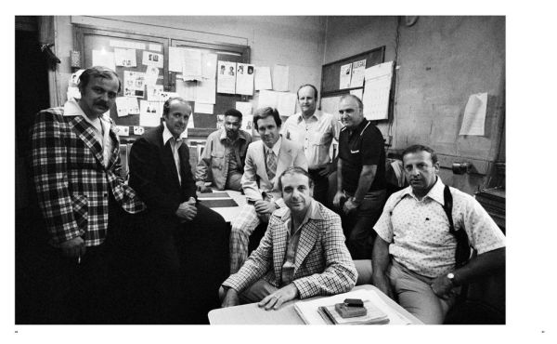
Give me the width of the man in plaid jacket located at (80, 195), please.
around 1.7ft
Looking at the seated man located at (175, 224), how wide is it?
around 1.8ft
How far away from the viewer does the man in plaid jacket located at (80, 195) sit?
around 5.6ft
What is the distance between the wooden desk located at (281, 312) and the man in plaid jacket located at (80, 195), measured point to point?
around 3.7ft
What's the camera's distance to the seated man located at (175, 224)?
around 7.2ft
